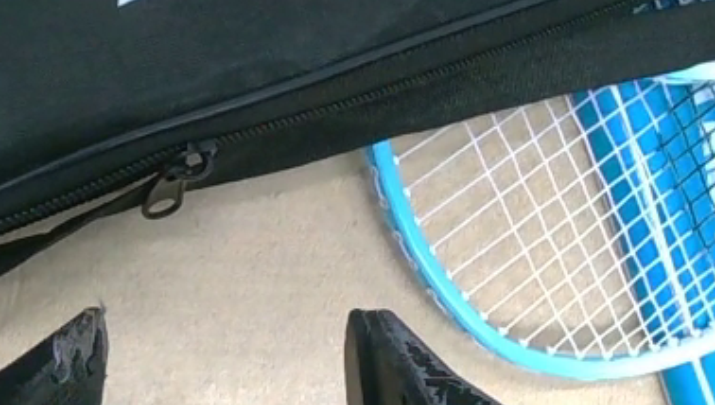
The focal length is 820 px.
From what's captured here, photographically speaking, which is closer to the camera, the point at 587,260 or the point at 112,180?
the point at 112,180

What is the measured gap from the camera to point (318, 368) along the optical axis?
235 mm

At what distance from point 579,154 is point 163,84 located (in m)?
0.152

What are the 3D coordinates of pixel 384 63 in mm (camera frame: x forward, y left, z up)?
(199, -6, 34)

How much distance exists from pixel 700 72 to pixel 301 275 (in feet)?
0.476

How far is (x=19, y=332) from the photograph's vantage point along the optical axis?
0.196m

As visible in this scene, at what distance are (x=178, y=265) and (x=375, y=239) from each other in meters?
0.060

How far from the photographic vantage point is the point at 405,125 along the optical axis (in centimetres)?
22.1

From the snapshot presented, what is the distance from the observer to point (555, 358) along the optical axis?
25.5 cm

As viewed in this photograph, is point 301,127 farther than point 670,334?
No

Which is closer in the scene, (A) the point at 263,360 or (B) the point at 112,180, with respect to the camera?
(B) the point at 112,180

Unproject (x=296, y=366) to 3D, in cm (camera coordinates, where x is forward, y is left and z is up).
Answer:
(23.2, 1.8, -4.7)

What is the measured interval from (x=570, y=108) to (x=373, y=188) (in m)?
0.073

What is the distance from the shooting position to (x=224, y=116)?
0.594ft

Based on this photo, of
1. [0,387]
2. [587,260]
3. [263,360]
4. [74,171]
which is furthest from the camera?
[587,260]

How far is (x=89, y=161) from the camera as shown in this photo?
0.550 ft

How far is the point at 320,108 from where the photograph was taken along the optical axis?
0.196 metres

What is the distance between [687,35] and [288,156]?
132mm

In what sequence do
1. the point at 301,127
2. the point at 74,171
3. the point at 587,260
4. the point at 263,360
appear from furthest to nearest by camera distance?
the point at 587,260 > the point at 263,360 > the point at 301,127 > the point at 74,171

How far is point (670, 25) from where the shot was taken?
0.817 ft

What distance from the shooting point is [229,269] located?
8.73 inches

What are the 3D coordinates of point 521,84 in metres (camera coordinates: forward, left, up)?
(0.231, -0.045, 0.033)

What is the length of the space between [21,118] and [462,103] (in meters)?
0.116
